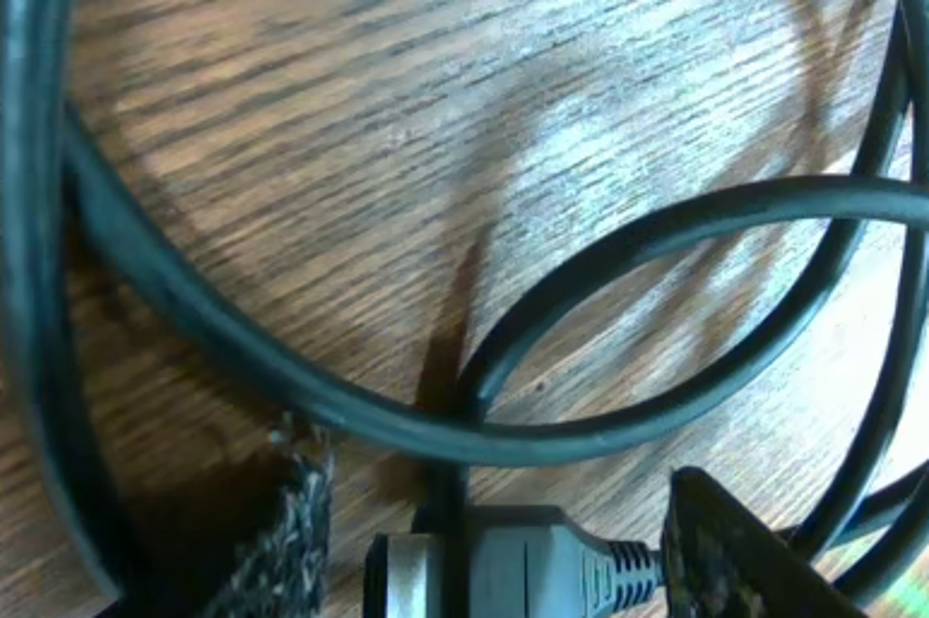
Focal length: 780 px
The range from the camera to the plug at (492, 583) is 93 millimetres.
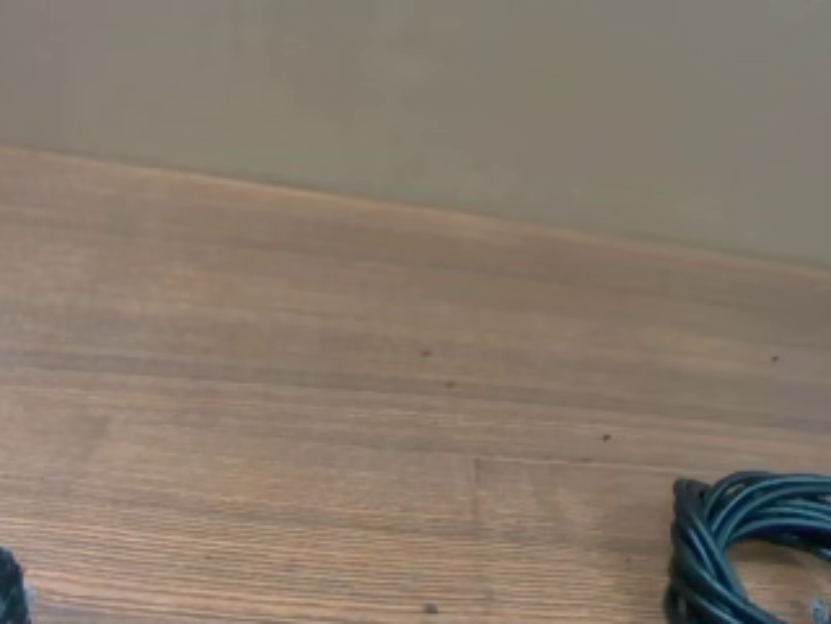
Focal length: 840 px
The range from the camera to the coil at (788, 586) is 355 millimetres.
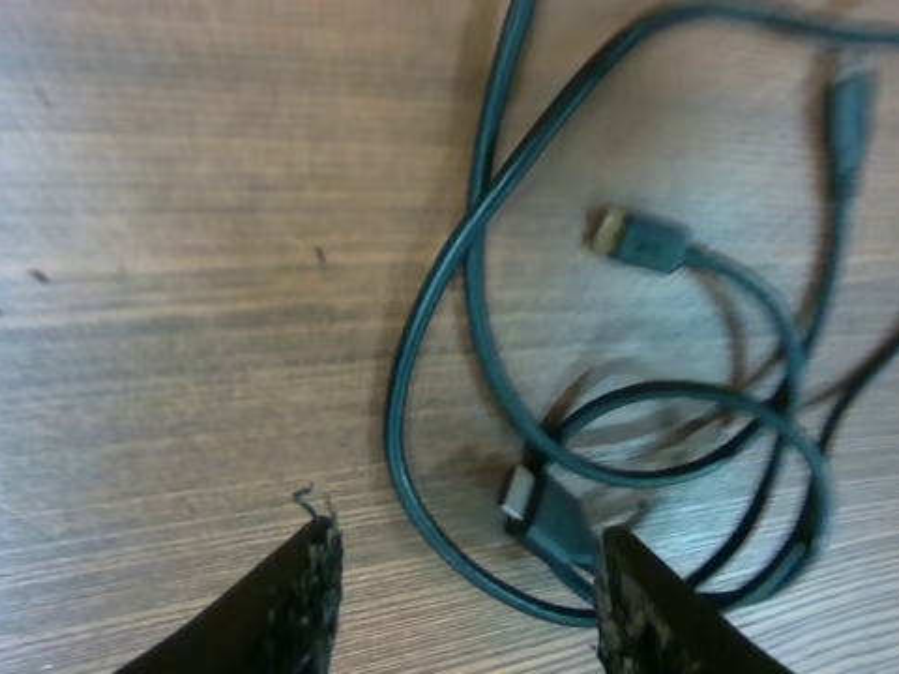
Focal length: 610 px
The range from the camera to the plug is 174 millimetres.
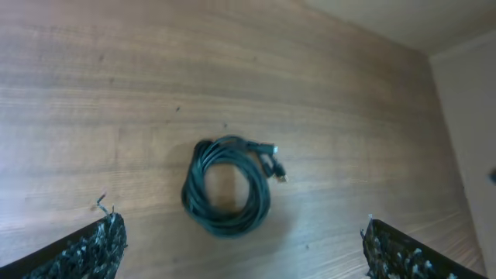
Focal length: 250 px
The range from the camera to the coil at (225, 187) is 343 millimetres.
